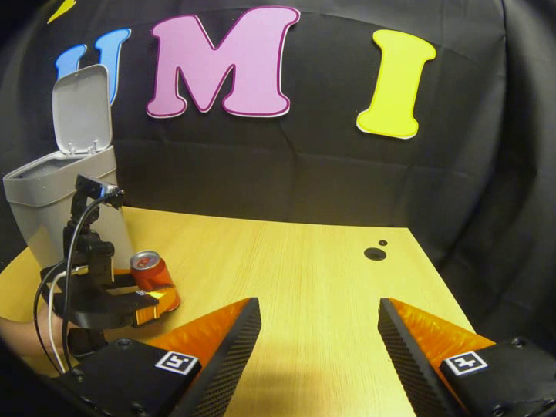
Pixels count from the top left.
the surface at (x=149, y=259) camera depth (cm)	33.5
the surface at (x=421, y=371) distance from viewpoint (cm)	6.0
sensor-to-surface at (x=358, y=342) distance (cm)	33.1
Euclidean the surface at (x=216, y=355)–the surface at (x=341, y=222) (cm)	63.5
distance from camera to the surface at (x=341, y=222) (cm)	68.3
distance the surface at (x=149, y=259) to the surface at (x=387, y=118) (cm)	60.1
the surface at (x=387, y=118) camera range (cm)	51.6
further back: the surface at (x=231, y=99) or the surface at (x=216, y=355)	surface at (x=231, y=99)
